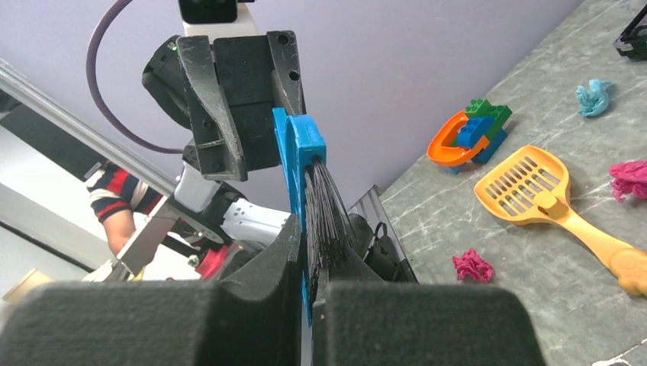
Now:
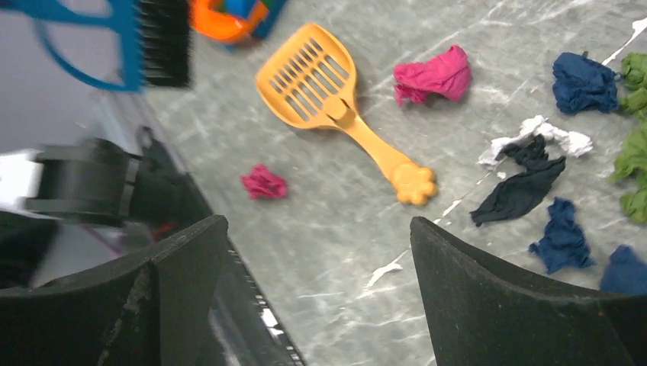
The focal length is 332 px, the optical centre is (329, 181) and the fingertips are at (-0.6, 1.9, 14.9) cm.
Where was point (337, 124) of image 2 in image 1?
[549, 216]
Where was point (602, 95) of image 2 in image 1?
out of view
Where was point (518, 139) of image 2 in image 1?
out of view
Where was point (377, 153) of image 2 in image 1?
[594, 242]
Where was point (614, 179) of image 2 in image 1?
out of view
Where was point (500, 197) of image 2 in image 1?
out of view
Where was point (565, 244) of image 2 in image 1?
out of view
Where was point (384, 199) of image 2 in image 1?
[603, 289]
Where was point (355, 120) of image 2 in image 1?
[568, 212]
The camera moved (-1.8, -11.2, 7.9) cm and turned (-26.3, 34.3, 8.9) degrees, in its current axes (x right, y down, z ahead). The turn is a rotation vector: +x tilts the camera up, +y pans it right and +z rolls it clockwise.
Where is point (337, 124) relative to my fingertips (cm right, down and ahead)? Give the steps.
In image 1: (549, 216)
Lens distortion: small
With the camera's turn undone = (549, 216) rotated by (26.3, -34.3, -8.9) degrees = (319, 45)
Disparity in y = 45 - 124 = -79 px
Pixels from centre = 45 - 181 = -136 px
Depth = (focal length * move down - pixels from centre * move ahead) / disparity = (332 * (-11.2) - (-136) * 7.9) / (-79) = (-3718.4 - (-1074.4)) / (-79) = -2644 / (-79) = 33.5 cm
Right of the camera = (x - centre x) * depth / focal length = (337 - 329) * 33.5 / 332 = 0.8 cm
Down from the camera = (y - centre y) * depth / focal length = (124 - 181) * 33.5 / 332 = -5.8 cm
Offset = (right, down, depth) - fingertips = (0.8, -5.8, 33.5) - (-0.6, 1.9, 14.9) = (1.4, -7.7, 18.6) cm
Between the fingers? no
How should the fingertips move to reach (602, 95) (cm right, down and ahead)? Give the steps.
In image 1: out of view, so can't triangulate
Estimated depth ≈ 25.6 cm
Right of the camera ≈ 21.3 cm
Down from the camera ≈ -6.7 cm
Offset = (right, down, depth) - fingertips = (21.3, -6.7, 25.6) - (-0.6, 1.9, 14.9) = (21.9, -8.6, 10.7) cm
Between the fingers? no
